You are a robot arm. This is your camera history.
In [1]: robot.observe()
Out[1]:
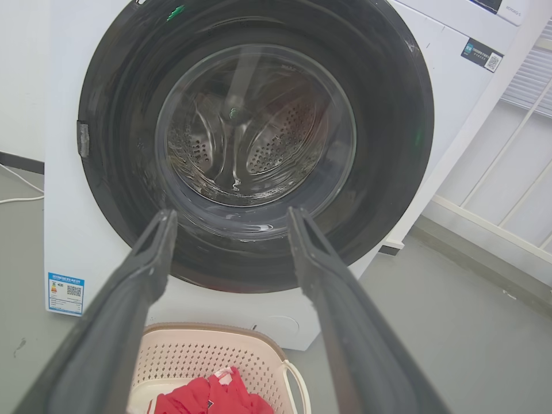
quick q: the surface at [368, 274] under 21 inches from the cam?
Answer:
No
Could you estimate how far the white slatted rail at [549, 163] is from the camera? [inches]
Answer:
The z-distance from the camera to the white slatted rail at [549, 163] is 62.9 inches.
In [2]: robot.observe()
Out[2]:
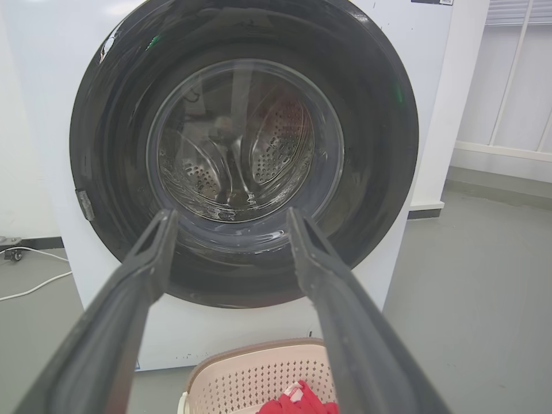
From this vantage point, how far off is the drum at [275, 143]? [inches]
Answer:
The drum at [275, 143] lies at roughly 19.4 inches from the camera.
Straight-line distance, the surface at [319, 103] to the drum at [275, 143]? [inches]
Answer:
distance from the surface at [319, 103] to the drum at [275, 143] is roughly 4.1 inches
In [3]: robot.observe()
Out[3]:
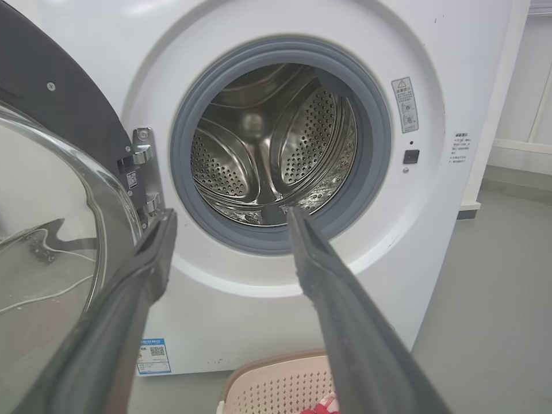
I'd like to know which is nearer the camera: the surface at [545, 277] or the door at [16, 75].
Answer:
Comparing how far the surface at [545, 277] and the door at [16, 75] are from the camera, the nearer is the door at [16, 75].
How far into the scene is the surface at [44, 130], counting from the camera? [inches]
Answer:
The range from the camera to the surface at [44, 130] is 8.9 inches.
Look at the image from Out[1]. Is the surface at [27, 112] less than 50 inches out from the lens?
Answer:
Yes
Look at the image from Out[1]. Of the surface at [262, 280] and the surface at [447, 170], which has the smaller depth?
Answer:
For the surface at [262, 280] versus the surface at [447, 170], closer to the camera is the surface at [262, 280].
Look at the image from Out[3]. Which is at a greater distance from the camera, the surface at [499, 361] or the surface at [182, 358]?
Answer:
Ranking the surface at [499, 361] and the surface at [182, 358] by depth, the farther comes out as the surface at [499, 361].
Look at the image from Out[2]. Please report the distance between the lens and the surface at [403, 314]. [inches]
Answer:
The camera is separated from the surface at [403, 314] by 33.6 inches.
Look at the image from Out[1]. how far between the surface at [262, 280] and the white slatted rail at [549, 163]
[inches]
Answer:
The surface at [262, 280] and the white slatted rail at [549, 163] sit about 72.9 inches from each other.
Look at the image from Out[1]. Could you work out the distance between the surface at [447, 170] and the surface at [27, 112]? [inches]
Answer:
distance from the surface at [447, 170] to the surface at [27, 112] is roughly 66.1 inches
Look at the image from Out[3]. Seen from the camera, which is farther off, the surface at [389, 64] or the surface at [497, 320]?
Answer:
Of the surface at [389, 64] and the surface at [497, 320], the one farther from the camera is the surface at [497, 320].
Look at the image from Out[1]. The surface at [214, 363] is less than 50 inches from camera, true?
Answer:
Yes
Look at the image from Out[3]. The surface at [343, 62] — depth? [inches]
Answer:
The surface at [343, 62] lies at roughly 15.7 inches from the camera.
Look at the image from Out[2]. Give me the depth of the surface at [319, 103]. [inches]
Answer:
The surface at [319, 103] has a depth from the camera of 16.7 inches.
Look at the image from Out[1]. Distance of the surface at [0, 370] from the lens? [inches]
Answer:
The z-distance from the camera to the surface at [0, 370] is 17.6 inches.
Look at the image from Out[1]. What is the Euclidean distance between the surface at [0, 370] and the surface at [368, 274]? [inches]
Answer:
The straight-line distance between the surface at [0, 370] and the surface at [368, 274] is 46.4 inches.
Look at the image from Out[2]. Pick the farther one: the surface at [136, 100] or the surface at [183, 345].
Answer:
Looking at the surface at [136, 100] and the surface at [183, 345], the one further back is the surface at [183, 345].
